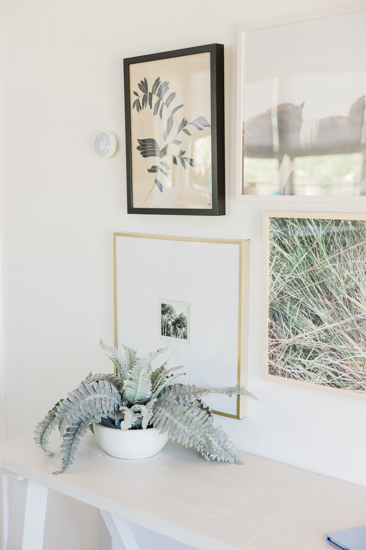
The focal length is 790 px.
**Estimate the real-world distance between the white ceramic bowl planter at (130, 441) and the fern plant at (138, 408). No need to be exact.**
0.1 m.

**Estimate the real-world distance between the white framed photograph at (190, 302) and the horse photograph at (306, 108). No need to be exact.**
0.6 m.

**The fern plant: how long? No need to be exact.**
0.6 m.

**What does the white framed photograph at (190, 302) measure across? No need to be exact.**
0.4 m.

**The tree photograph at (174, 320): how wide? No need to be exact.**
0.1 m.

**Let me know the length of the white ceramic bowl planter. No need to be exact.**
0.2 m.

